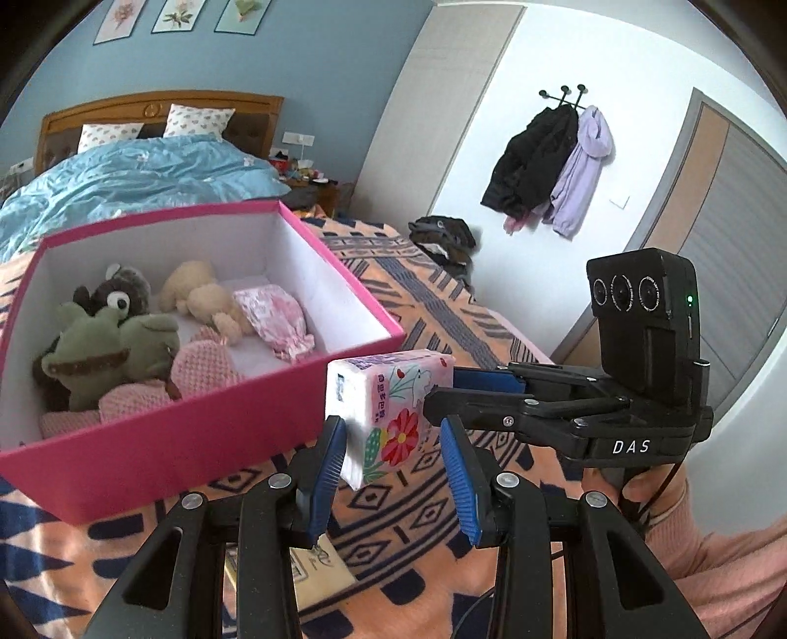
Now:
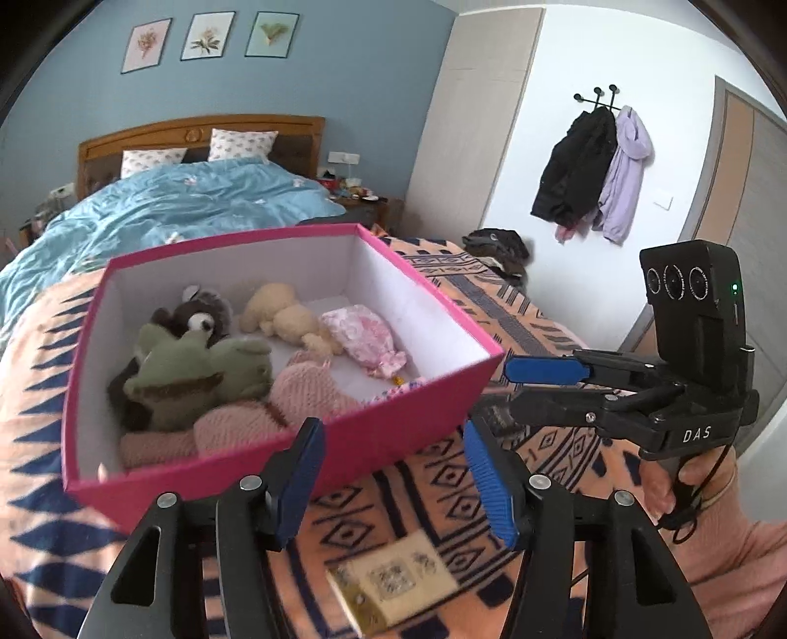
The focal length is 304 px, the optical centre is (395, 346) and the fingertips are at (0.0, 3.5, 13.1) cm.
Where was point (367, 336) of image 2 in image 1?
[276, 316]
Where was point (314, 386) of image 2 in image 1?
[208, 362]
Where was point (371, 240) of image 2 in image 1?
[292, 219]
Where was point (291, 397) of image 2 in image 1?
[186, 374]
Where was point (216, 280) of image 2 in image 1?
[142, 259]
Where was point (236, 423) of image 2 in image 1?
[137, 399]
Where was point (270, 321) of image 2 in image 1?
[184, 300]
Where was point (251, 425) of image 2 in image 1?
[149, 401]
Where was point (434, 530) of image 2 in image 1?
[334, 519]
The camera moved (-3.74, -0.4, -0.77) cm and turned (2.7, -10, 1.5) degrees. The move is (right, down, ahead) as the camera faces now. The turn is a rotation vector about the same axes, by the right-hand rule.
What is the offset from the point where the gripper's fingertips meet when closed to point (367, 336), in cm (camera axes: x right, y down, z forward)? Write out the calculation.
Match in image 1: (276, 316)
Lens distortion: too large to triangulate
Estimated depth: about 30.0 cm
Right of the camera = (x - centre x) * depth / focal length = (367 - 395) * 30.0 / 304 = -2.8 cm
Down from the camera = (y - centre y) * depth / focal length = (336 - 346) * 30.0 / 304 = -1.0 cm
Offset = (right, down, depth) - fingertips = (-2.8, -1.0, 30.0) - (0.0, 3.5, 13.1) = (-2.8, -4.5, 16.9) cm
Between the fingers? no
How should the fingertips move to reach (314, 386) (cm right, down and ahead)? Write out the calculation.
Match in image 1: (208, 362)
Lens distortion: too large to triangulate
Estimated depth: about 20.5 cm
Right of the camera: about -5.6 cm
Down from the camera: about 2.8 cm
Offset = (right, down, depth) - fingertips = (-5.6, 2.8, 20.5) - (0.0, 3.5, 13.1) = (-5.6, -0.7, 7.4) cm
Between the fingers? no
